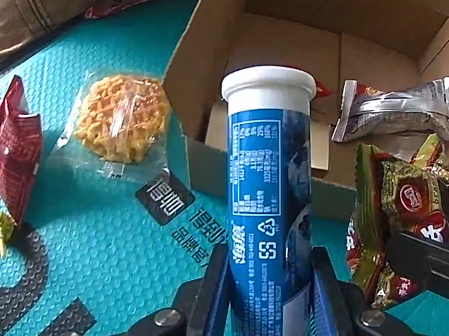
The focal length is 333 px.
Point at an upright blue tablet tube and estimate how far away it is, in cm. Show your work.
Pixel: (268, 237)
Endpoints: (228, 264), (310, 264)
Apparent span = 310 − 228 = 82 px
Physical span ≈ 2.6 cm
Depth = focal length × physical span / apparent span = 333 × 2.6 / 82 = 10.6 cm
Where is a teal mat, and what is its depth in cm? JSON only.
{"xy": [95, 264], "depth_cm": 22.5}
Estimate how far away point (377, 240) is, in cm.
12.6
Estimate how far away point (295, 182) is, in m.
0.103
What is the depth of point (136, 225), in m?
0.247
